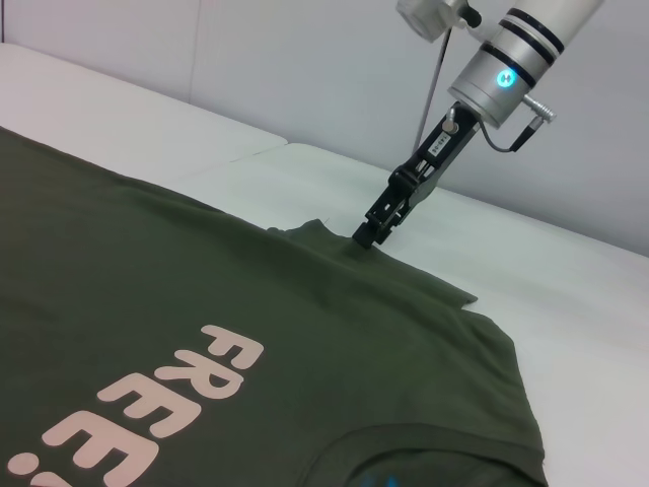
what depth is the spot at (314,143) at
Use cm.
90.6 cm
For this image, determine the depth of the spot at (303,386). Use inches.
15.2 in
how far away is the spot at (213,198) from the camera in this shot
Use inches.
25.2 in
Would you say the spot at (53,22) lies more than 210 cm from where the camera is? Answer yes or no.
No
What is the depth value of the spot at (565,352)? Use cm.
49.9 cm
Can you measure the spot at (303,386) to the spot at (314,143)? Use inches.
22.5 in
